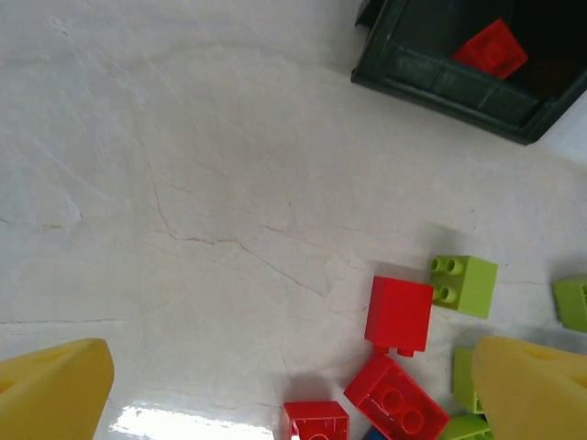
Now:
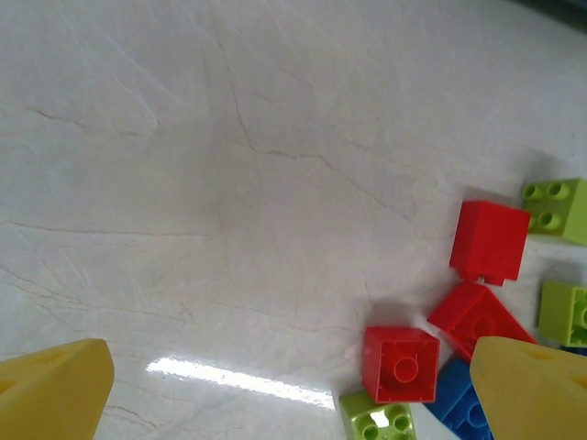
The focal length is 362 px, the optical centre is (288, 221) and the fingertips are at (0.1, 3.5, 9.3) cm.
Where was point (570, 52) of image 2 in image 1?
[464, 139]
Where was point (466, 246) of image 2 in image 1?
[376, 320]
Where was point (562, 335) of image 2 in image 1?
[470, 402]
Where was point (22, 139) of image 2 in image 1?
out of view
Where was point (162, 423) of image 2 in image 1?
out of view
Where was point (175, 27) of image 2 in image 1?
[100, 130]
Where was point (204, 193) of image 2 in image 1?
[125, 280]
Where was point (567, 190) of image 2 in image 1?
[460, 266]
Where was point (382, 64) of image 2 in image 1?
[293, 155]
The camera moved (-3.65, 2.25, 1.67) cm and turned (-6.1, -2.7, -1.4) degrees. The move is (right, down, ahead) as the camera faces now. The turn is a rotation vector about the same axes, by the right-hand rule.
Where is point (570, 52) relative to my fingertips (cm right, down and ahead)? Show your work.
Same point in image 1: (464, 139)
Lens distortion: small
Corrected for the turn = (464, 139) rotated by (6.1, 2.7, 1.4) degrees = (494, 100)
Disparity in x = 494 - 570 = -76 px
Pixels from centre = 494 - 288 = 206 px
Depth = (focal length × move right - pixels from centre × move ahead) / disparity = (362 × (-3.65) - 206 × 1.67) / (-76) = (-1321.3 - 344.02) / (-76) = -1665.32 / (-76) = 21.9 cm
Right of the camera ≈ 17.4 cm
Down from the camera ≈ -10.3 cm
Offset = (right, down, depth) - fingertips = (17.4, -10.3, 21.9) - (0.1, 3.5, 9.3) = (17.3, -13.8, 12.6) cm
Between the fingers? no
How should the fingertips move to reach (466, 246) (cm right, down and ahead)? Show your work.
Same point in image 1: (376, 320)
Lens distortion: small
Corrected for the turn = (376, 320) rotated by (6.1, 2.7, 1.4) degrees = (390, 283)
Disparity in x = 390 - 466 = -76 px
Pixels from centre = 390 - 288 = 102 px
Depth = (focal length × move right - pixels from centre × move ahead) / disparity = (362 × (-3.65) - 102 × 1.67) / (-76) = (-1321.3 - 170.34) / (-76) = -1491.64 / (-76) = 19.6 cm
Right of the camera ≈ 9.8 cm
Down from the camera ≈ 1.4 cm
Offset = (right, down, depth) - fingertips = (9.8, 1.4, 19.6) - (0.1, 3.5, 9.3) = (9.7, -2.1, 10.3) cm
Between the fingers? no
